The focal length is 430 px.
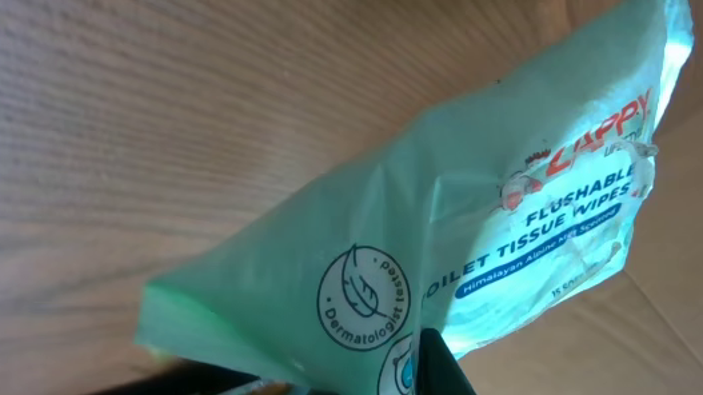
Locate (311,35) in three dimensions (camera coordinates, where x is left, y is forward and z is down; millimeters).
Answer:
(13, 140, -52)

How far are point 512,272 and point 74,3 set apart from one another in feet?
0.374

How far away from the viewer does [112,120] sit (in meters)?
0.134

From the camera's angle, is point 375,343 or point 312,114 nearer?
point 375,343

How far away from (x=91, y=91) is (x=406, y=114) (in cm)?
13.0

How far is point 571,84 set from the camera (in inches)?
3.34

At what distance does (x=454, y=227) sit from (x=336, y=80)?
102 millimetres

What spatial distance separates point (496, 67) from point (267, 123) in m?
0.118

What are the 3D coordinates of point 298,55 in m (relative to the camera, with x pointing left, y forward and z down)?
(0.017, 0.145, -0.047)

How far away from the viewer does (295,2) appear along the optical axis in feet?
0.414

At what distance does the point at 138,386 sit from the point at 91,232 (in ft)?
0.801

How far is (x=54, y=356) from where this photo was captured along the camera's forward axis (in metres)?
0.248

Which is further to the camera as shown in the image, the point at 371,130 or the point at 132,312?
the point at 132,312

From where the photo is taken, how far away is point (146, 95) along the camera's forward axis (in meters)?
0.131

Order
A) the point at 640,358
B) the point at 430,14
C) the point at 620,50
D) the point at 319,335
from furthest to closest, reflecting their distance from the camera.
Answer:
the point at 640,358
the point at 430,14
the point at 620,50
the point at 319,335

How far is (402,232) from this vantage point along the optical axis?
0.070 metres

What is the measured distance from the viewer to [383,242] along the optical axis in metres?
0.068

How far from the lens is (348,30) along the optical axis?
14.5 cm

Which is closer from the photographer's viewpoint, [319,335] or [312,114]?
[319,335]

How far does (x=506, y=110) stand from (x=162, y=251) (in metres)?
0.179

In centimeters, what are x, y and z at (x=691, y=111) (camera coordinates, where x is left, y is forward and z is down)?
(-47.7, 56.9, -12.1)

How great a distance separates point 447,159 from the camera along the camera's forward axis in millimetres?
78

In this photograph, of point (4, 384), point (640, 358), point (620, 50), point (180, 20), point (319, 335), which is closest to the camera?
point (319, 335)
